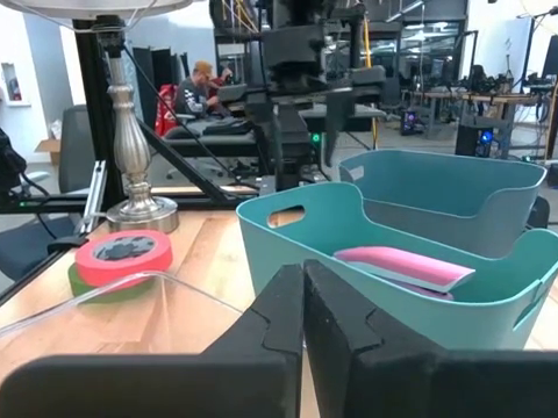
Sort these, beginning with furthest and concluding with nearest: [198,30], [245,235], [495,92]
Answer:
1. [198,30]
2. [495,92]
3. [245,235]

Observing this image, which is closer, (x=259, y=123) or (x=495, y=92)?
(x=259, y=123)

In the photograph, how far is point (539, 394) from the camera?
0.035m

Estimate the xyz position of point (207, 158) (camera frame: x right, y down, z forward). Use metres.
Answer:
(-0.248, -0.174, 1.295)

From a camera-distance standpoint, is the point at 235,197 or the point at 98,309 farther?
the point at 235,197

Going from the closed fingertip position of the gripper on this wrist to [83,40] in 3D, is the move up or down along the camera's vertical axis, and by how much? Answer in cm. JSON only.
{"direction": "up", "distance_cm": 29.2}

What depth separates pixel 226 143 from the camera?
1264mm

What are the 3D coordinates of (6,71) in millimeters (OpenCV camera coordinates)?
(-3452, -1745, 4626)

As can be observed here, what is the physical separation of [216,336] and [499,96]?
4.930 m

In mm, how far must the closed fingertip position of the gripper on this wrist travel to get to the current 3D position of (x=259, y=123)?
329

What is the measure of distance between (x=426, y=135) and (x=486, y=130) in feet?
3.008

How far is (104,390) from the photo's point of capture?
3.4 centimetres

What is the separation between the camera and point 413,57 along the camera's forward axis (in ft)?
17.104

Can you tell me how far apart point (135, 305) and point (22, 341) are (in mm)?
116

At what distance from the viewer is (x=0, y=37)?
177.49 inches

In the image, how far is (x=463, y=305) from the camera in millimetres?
225

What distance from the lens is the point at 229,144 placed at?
1.263 meters

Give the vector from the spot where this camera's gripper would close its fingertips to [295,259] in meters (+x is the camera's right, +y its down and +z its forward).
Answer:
(0.007, 0.023, 0.209)

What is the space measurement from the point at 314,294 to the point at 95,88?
69.4 cm

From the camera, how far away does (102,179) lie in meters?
0.715

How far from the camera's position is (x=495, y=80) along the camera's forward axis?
4.645 meters

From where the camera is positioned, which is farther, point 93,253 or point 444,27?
point 444,27

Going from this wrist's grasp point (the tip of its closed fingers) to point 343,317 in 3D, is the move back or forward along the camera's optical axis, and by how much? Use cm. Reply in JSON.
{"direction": "back", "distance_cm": 3.9}

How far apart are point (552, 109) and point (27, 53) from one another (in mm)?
5994

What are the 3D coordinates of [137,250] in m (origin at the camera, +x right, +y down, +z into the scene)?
(-0.181, 0.053, 0.475)

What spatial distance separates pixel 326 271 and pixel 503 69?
19.532 feet

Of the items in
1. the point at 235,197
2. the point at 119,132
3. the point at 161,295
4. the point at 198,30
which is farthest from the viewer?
the point at 198,30
